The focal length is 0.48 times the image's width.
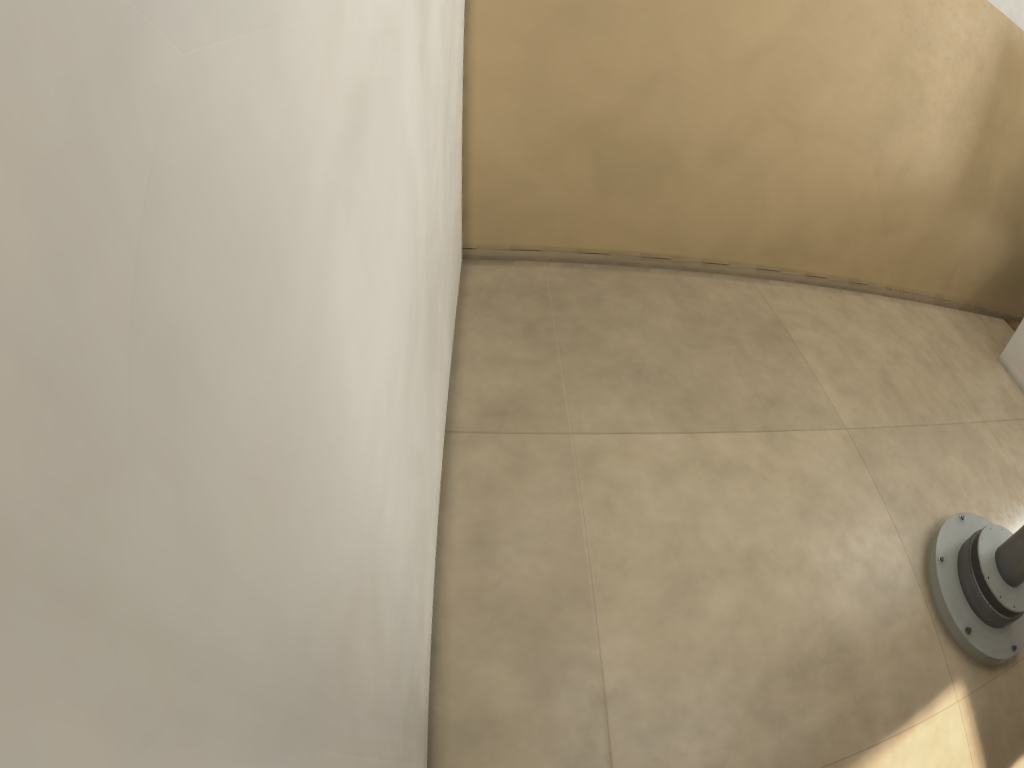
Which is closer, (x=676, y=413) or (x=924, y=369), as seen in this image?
(x=676, y=413)

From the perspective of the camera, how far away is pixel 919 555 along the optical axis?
105.6 cm

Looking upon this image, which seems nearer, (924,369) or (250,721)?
(250,721)

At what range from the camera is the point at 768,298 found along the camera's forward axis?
1993 mm

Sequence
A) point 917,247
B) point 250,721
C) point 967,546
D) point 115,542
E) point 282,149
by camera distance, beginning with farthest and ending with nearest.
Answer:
1. point 917,247
2. point 967,546
3. point 282,149
4. point 250,721
5. point 115,542

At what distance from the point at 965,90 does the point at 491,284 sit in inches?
100.28

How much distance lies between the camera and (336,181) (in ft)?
1.036

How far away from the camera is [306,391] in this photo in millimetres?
284

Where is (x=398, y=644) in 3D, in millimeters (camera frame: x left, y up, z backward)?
(148, -340, -565)

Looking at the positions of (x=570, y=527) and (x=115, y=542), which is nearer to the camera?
(x=115, y=542)

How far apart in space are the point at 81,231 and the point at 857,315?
8.660ft

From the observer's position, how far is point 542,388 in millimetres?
1498

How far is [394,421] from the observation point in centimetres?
58.9

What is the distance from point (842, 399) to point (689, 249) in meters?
0.934

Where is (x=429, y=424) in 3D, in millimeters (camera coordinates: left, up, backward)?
(167, -82, -975)

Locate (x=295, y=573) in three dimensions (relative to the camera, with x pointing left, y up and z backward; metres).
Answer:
(0.127, -0.111, -0.253)

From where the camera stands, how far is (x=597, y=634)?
0.956m

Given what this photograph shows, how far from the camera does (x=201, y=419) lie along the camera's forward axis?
0.163 meters

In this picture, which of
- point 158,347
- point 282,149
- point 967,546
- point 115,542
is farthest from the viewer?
point 967,546

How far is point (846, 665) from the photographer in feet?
2.806

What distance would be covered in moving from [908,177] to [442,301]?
2306 millimetres

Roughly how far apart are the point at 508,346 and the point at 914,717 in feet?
5.491

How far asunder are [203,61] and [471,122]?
172.8cm
